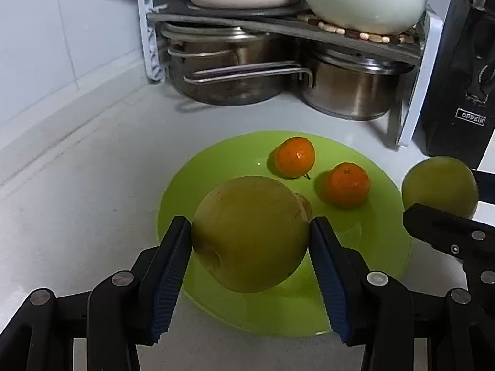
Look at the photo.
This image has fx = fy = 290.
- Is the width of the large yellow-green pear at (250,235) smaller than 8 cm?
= yes
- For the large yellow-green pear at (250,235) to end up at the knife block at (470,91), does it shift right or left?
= right
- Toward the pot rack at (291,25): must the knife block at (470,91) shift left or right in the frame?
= left
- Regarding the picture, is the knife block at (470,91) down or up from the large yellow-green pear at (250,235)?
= up
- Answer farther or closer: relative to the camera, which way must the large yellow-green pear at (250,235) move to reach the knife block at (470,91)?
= farther
